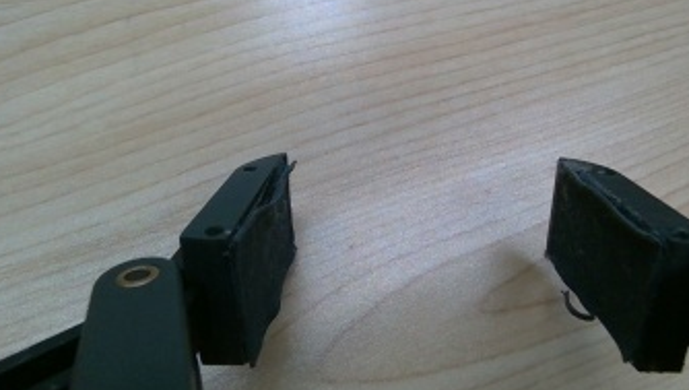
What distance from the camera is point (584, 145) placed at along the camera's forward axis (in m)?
0.125

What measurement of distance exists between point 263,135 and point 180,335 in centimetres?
7.7

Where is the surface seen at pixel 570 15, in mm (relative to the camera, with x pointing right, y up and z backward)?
(79, 63, -149)

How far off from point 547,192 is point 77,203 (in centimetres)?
12.1

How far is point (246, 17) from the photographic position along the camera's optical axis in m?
0.144

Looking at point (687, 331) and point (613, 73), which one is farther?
point (613, 73)

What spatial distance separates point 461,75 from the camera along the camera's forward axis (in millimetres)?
135

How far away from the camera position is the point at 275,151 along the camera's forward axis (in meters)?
0.122

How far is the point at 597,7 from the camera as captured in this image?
0.152 metres

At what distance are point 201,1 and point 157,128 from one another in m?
0.051

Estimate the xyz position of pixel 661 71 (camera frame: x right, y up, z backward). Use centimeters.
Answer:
(10.5, 4.1, -13.9)

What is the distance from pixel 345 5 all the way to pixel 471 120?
0.193 feet

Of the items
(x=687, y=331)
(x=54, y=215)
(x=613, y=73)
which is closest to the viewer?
(x=687, y=331)

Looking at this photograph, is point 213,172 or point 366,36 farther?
point 366,36

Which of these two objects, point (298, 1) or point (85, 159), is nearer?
point (85, 159)

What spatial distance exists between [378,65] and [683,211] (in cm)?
9.6

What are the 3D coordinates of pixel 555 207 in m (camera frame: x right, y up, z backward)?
(0.044, -0.003, -0.090)

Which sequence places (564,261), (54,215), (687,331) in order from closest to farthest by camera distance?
(687,331), (564,261), (54,215)

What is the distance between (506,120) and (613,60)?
0.048 m

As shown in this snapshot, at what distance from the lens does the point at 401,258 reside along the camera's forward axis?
0.109 metres

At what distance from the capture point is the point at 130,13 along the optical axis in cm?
14.4

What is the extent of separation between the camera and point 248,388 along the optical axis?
0.096 meters

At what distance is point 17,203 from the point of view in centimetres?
11.4
